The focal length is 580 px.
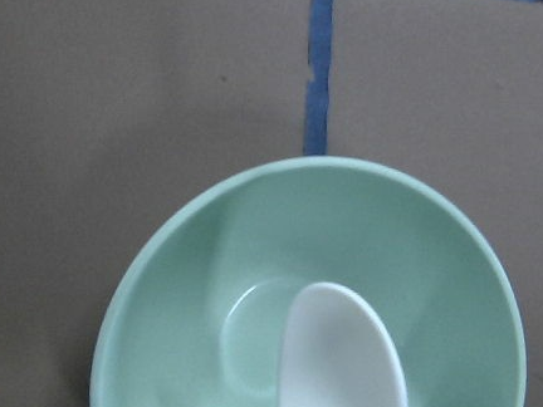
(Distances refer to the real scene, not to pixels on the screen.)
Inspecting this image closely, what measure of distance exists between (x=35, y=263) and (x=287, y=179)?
0.10m

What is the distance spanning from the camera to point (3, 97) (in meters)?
0.21

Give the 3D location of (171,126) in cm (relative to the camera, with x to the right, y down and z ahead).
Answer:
(-3.7, -2.9, 22.2)

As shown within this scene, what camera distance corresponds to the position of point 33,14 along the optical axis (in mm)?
215

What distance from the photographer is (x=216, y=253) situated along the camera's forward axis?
198 mm

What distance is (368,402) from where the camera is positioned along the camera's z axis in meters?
0.14

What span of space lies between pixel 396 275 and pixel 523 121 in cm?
9.2

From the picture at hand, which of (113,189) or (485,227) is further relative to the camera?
(485,227)

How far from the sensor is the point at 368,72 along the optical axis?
236mm

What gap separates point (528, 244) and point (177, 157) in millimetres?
151

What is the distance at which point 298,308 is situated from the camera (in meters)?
0.15

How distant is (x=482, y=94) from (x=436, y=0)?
4.3 cm

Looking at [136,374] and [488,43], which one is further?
[488,43]

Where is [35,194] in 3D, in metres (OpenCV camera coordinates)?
(-0.084, -0.003, 0.213)

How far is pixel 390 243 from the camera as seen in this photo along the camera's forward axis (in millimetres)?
207

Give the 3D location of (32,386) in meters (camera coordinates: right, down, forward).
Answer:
(-0.086, 0.066, 0.210)

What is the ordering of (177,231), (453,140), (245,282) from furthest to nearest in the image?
(453,140)
(245,282)
(177,231)

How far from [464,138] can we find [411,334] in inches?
3.33

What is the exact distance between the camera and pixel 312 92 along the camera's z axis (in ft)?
0.76

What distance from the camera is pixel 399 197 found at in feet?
0.61

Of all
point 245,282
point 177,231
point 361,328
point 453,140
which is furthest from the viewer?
point 453,140

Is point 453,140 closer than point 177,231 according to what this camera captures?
No

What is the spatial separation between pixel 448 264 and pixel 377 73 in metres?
0.09
